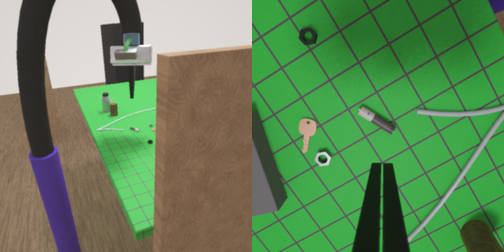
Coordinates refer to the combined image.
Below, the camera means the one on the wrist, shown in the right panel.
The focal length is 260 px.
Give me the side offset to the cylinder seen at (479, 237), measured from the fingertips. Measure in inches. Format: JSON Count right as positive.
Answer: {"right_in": 4.2}
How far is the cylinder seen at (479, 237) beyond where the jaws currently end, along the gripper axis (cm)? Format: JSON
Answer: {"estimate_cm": 8.3}
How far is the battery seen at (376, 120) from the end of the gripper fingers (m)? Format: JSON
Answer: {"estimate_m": 0.123}
